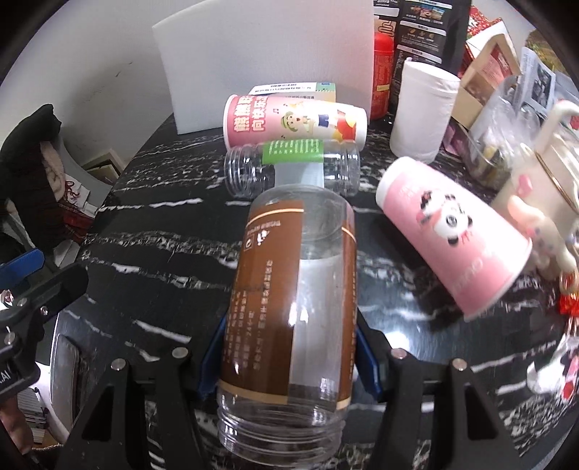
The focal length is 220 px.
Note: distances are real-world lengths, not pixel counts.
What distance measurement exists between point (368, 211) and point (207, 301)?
0.605 feet

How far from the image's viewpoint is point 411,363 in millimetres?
65

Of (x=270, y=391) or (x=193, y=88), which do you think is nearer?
(x=270, y=391)

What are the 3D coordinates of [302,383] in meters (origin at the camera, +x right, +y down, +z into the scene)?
(0.005, 0.046, 0.066)

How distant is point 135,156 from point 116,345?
1.269ft

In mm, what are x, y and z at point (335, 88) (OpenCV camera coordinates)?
(69, -236, 258)

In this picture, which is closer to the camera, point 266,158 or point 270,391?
point 270,391

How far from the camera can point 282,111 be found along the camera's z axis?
0.708 feet

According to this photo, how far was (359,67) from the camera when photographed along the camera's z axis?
219 millimetres

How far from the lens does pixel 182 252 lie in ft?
0.73

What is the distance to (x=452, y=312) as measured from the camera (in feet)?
0.52

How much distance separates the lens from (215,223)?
9.31 inches

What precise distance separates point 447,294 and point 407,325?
0.05 meters

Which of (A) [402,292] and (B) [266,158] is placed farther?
(B) [266,158]

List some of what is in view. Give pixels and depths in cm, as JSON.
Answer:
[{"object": "white paper roll", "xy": [422, 112], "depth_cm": 18.7}, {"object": "green label", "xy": [293, 152], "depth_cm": 19.4}, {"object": "pink cartoon paper cup", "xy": [293, 123], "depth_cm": 22.0}, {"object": "pink panda paper cup", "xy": [452, 231], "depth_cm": 12.7}, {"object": "brown label", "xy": [290, 300], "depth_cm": 7.8}]

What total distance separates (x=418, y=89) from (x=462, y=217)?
16.0 cm

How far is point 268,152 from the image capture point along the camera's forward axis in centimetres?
19.7

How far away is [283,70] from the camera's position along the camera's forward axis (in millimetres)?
249
